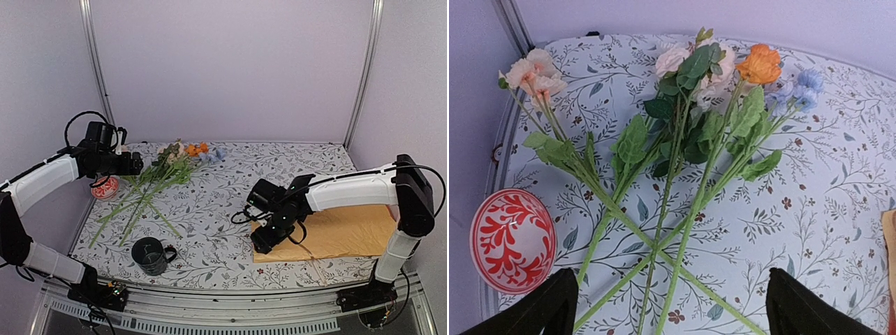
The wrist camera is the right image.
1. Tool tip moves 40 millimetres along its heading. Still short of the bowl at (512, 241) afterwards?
Yes
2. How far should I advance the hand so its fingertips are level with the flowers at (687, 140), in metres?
0.21 metres
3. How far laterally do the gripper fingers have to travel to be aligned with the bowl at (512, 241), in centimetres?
19 centimetres to the left
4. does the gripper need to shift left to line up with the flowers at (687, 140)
No
